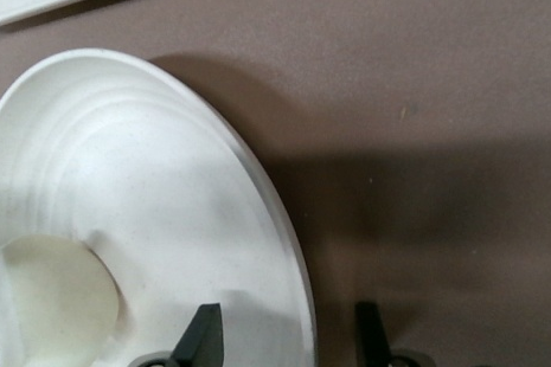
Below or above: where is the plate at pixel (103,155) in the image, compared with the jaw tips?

Above

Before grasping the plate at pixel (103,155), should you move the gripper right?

No

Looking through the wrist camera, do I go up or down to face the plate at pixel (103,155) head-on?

Up

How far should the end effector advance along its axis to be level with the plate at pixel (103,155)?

Approx. 4.3 cm

